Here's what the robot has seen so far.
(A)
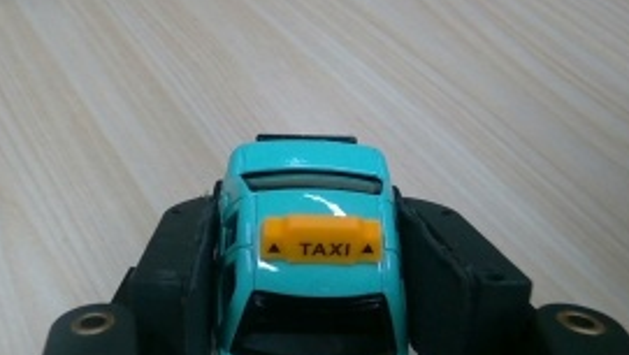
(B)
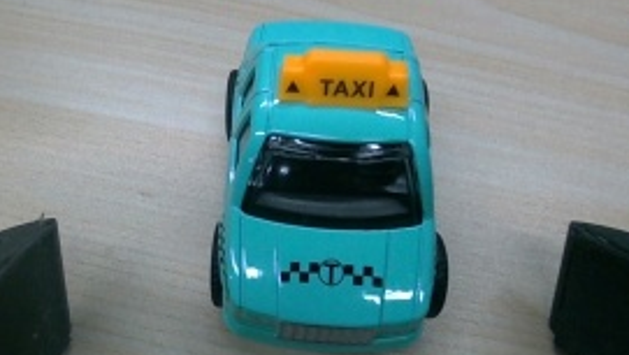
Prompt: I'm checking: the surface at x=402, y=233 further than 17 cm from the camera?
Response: No

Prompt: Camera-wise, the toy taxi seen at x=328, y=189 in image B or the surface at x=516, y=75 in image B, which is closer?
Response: The toy taxi seen at x=328, y=189 in image B

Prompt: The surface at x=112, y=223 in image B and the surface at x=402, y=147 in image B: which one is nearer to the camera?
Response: The surface at x=402, y=147 in image B

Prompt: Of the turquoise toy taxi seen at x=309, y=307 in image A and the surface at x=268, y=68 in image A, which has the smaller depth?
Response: The turquoise toy taxi seen at x=309, y=307 in image A

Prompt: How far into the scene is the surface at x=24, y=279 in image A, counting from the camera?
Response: 14.1 cm

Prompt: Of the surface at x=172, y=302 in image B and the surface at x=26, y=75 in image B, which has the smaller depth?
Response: The surface at x=172, y=302 in image B

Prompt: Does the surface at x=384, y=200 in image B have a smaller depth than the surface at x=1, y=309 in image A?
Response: Yes

